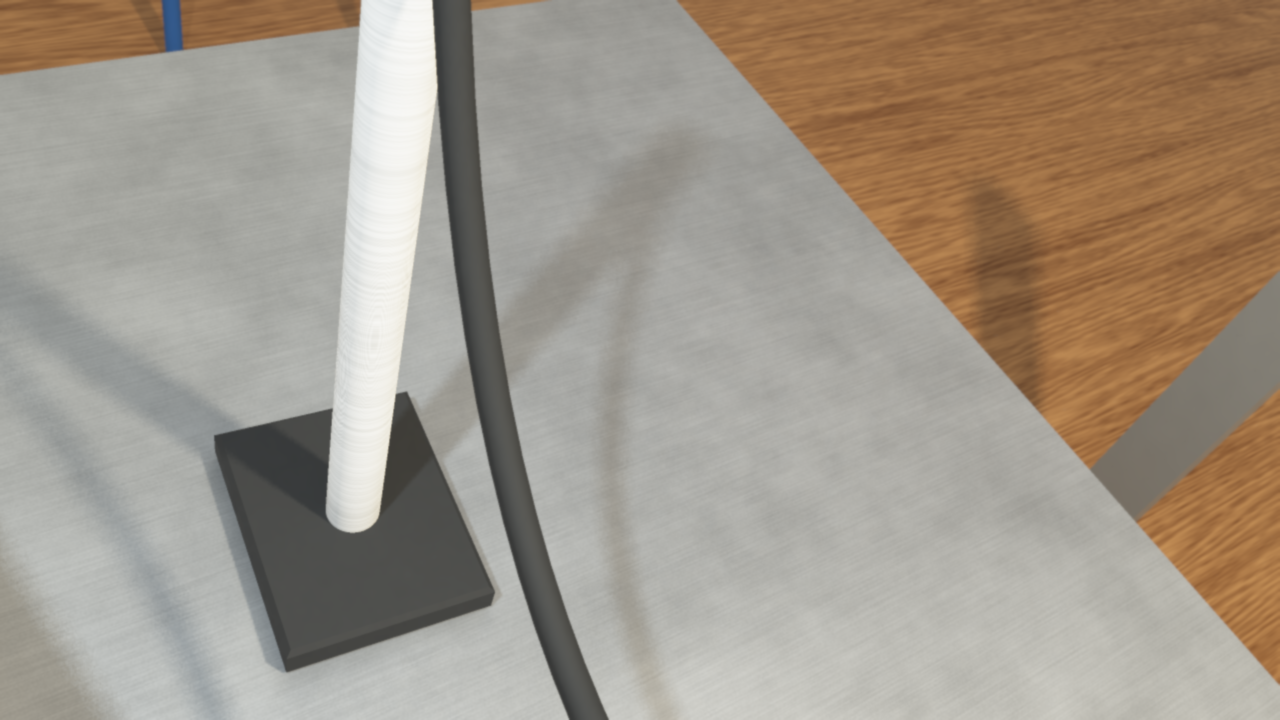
From where the picture was taken, the spot at pixel <82, 443> is about 44.4 cm away.
The spot at pixel <282, 539> appears at a camera distance of 42.3 cm.
The distance between the lens and the spot at pixel <325, 627> is 40.6 cm.
Comparing how far the spot at pixel <1233, 444> and the spot at pixel <411, 534> are from the camera, the farther is the spot at pixel <1233, 444>.
The depth of the spot at pixel <333, 461> is 40.3 cm.
Judging by eye, the spot at pixel <205, 693> is 39.7 cm from the camera.
